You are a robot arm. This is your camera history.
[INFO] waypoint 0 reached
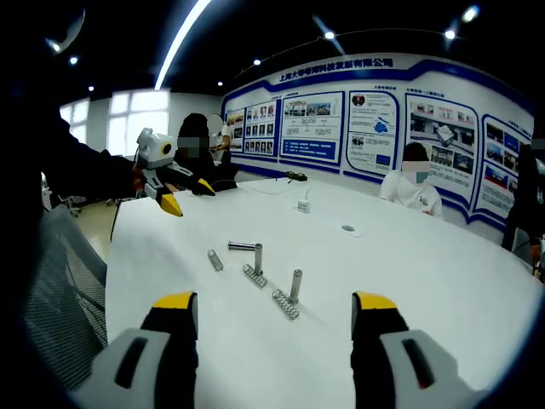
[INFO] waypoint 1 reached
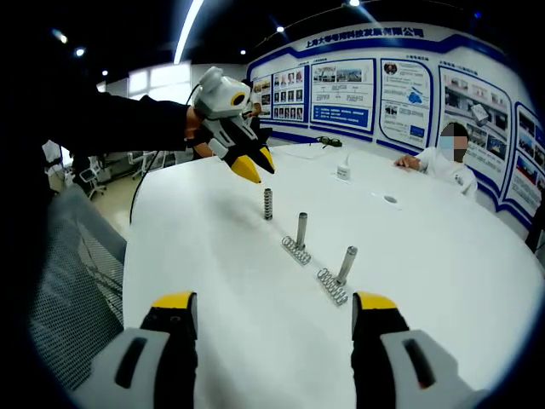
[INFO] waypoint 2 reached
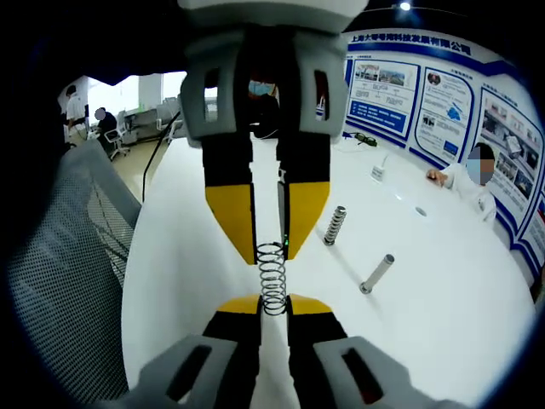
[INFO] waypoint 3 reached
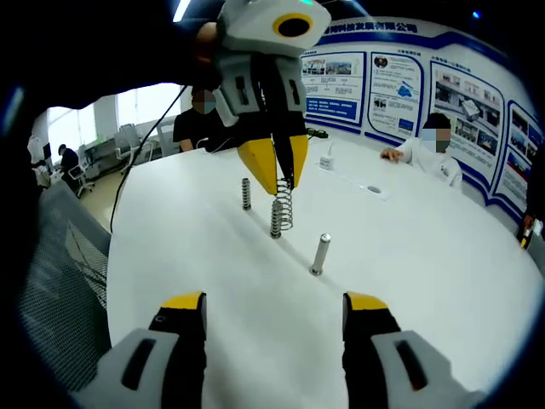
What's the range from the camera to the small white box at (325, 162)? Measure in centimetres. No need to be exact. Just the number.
51

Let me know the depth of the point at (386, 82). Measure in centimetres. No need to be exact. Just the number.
135

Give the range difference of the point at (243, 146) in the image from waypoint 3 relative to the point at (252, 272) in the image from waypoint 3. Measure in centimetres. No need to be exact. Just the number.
-8

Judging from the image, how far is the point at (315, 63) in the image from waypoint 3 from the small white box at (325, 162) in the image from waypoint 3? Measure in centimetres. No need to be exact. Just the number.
252

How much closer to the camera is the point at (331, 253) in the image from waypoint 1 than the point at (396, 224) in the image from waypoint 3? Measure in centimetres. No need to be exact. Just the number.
5

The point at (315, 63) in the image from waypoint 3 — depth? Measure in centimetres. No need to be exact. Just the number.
195

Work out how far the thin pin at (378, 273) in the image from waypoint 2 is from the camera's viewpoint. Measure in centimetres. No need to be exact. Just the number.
16

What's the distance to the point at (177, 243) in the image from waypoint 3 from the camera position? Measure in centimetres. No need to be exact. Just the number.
24

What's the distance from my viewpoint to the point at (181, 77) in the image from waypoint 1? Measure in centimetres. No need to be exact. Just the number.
281

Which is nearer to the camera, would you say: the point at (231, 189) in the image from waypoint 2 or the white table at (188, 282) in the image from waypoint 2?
point at (231, 189) in the image from waypoint 2

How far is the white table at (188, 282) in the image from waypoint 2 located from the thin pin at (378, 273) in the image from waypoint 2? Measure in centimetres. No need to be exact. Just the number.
20

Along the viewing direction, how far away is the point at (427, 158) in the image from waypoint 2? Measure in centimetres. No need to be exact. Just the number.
143

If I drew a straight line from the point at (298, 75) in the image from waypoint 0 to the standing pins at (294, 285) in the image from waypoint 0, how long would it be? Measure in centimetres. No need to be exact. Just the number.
309

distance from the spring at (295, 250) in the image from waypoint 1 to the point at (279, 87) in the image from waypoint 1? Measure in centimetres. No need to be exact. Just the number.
365

